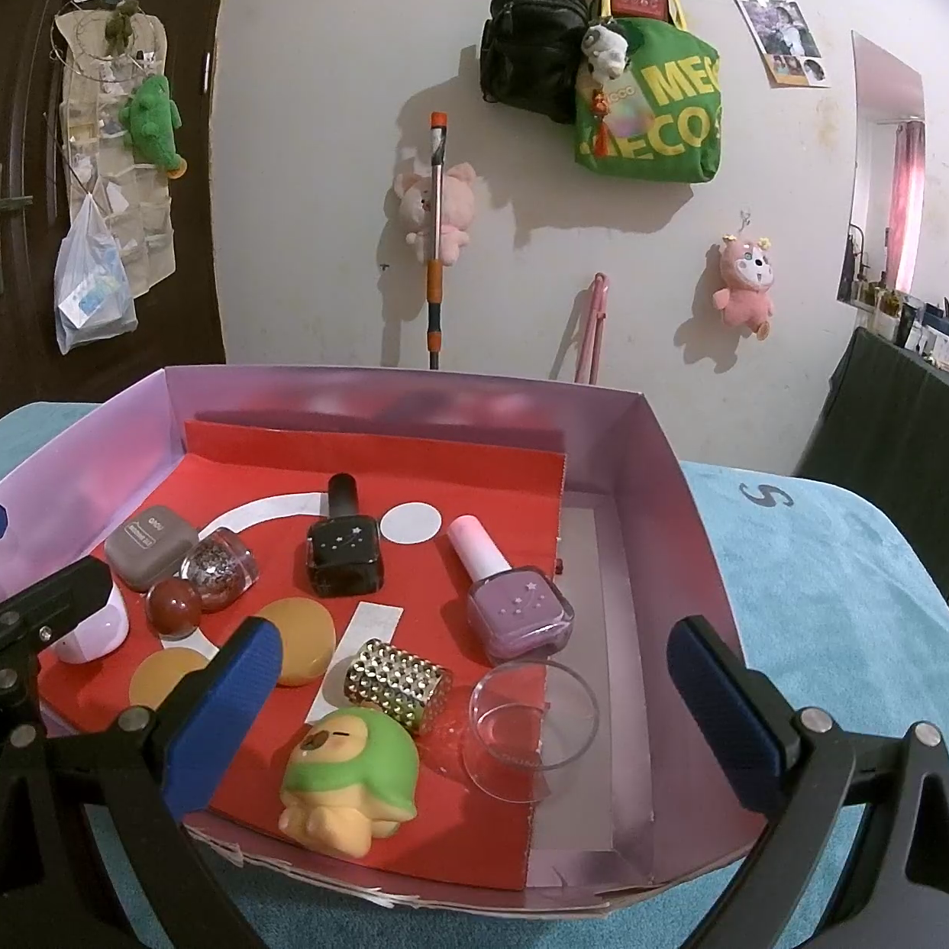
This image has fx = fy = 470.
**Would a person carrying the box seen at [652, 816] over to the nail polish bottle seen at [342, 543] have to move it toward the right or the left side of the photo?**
left

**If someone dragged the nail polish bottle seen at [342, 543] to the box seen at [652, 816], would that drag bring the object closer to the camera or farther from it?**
closer

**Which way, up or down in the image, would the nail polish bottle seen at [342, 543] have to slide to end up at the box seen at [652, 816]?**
down

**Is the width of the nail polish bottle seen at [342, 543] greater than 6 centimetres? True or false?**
false

